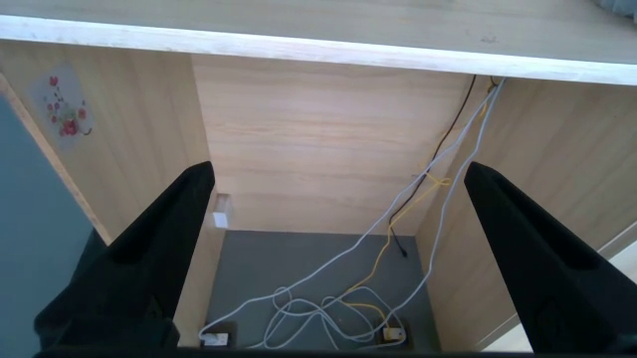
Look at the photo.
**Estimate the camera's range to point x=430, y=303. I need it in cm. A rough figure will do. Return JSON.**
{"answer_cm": 101}

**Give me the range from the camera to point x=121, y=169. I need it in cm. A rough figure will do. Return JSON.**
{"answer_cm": 45}

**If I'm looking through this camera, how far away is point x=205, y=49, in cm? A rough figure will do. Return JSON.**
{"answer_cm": 24}

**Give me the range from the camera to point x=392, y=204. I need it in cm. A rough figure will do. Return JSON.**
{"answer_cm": 103}

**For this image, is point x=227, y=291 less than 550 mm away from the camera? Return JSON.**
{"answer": false}

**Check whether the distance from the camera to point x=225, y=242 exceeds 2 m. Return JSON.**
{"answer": false}

